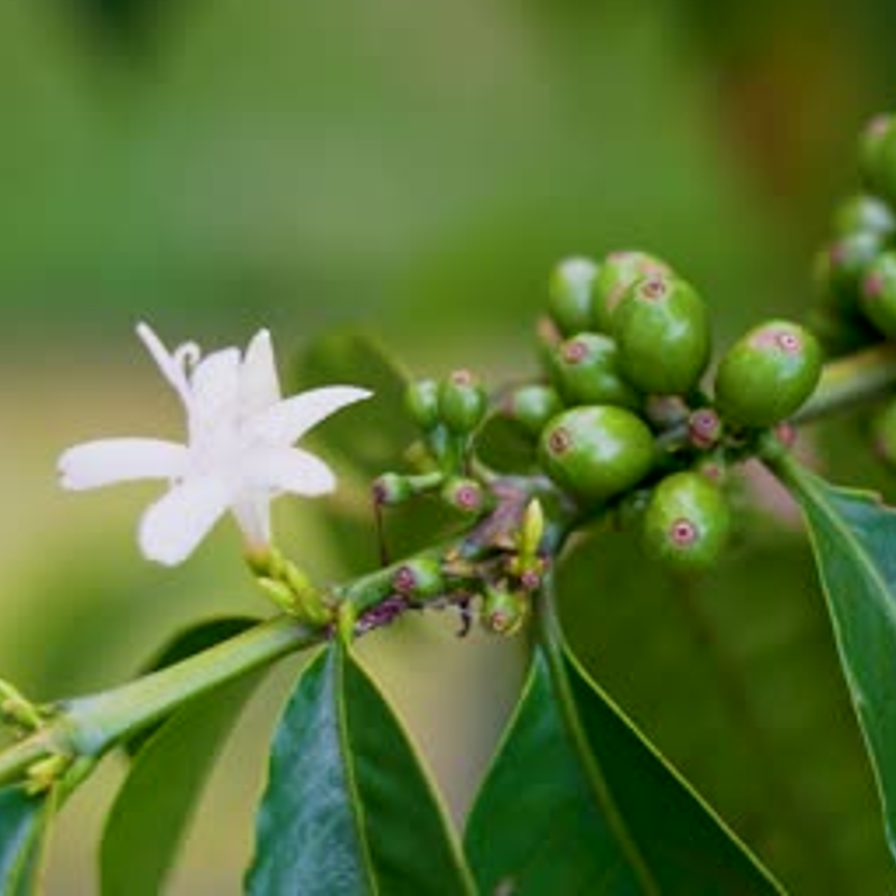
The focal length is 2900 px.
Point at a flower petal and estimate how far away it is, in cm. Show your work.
Position in the image: (120, 463)
Endpoints: (61, 470), (187, 456)
Size in the image = sqrt((187 - 61)**2 + (470 - 456)**2) = 127 px
Real size ~ 1.1 cm
Distance = focal length * real size / size in the image = 2900 * 1.1 / 127 = 25.1 cm
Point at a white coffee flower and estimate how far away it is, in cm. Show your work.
Position in the image: (215, 449)
Endpoints: (68, 488), (365, 390)
Size in the image = sqrt((365 - 68)**2 + (488 - 390)**2) = 313 px
Real size ~ 2.8 cm
Distance = focal length * real size / size in the image = 2900 * 2.8 / 313 = 25.9 cm
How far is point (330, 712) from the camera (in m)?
0.256
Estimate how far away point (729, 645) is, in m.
0.324
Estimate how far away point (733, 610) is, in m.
0.326
